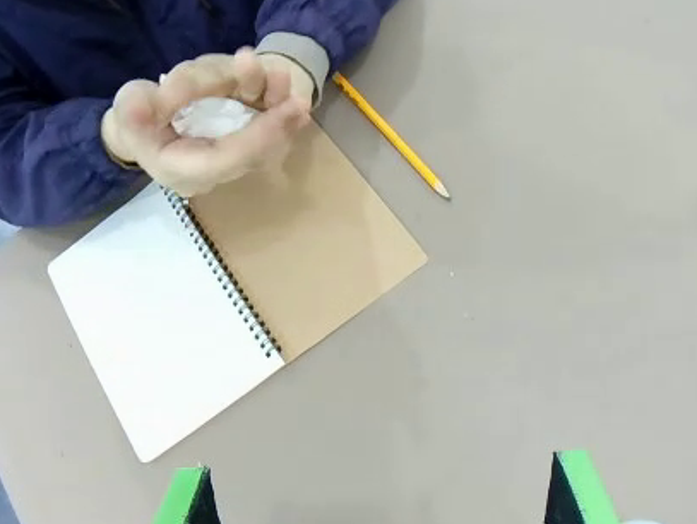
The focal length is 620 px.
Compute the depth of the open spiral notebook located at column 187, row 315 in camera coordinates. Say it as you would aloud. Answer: Forty-nine centimetres
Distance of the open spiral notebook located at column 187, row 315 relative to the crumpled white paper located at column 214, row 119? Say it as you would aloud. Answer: Nineteen centimetres
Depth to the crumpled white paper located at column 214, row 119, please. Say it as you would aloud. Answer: Thirty-seven centimetres
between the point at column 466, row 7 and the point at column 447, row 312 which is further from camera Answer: The point at column 466, row 7
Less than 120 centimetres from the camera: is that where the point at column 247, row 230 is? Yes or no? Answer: Yes
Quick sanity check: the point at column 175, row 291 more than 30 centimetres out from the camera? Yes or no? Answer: Yes
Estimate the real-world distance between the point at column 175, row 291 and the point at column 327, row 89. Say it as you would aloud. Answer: Twenty-two centimetres
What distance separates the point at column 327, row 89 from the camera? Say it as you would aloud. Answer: Fifty-four centimetres
